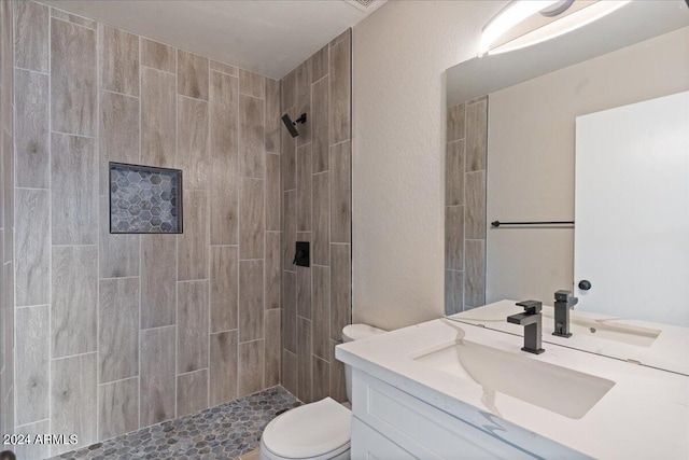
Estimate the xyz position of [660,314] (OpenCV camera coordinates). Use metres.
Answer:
(0.86, 0.23, 0.91)

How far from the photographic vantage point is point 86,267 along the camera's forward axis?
1852mm

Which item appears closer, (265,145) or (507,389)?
(507,389)

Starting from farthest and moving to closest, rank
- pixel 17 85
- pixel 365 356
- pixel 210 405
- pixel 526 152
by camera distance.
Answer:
pixel 210 405 > pixel 17 85 > pixel 526 152 > pixel 365 356

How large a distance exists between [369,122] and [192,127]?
1.20m

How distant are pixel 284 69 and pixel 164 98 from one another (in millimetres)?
828

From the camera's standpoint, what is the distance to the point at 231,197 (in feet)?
7.71

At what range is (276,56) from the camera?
2.21 m

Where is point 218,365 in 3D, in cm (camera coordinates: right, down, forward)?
(-86, 93, 229)

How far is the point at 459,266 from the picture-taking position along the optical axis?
139 centimetres

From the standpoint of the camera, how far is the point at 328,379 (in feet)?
6.79

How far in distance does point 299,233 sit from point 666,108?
1885 millimetres

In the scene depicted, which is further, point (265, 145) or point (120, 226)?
point (265, 145)

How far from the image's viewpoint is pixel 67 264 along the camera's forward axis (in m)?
1.80

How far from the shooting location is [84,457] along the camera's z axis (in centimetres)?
177

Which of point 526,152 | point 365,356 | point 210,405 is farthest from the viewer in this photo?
point 210,405

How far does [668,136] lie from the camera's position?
2.92 ft

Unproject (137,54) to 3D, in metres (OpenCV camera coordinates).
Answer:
(-1.23, -1.04, 1.99)

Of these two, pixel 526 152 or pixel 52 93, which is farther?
pixel 52 93

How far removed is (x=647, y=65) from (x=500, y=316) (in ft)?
2.90

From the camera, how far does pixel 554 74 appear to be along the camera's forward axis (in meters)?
1.12

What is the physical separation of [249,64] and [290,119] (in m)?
0.46

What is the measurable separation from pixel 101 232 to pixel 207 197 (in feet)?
2.02
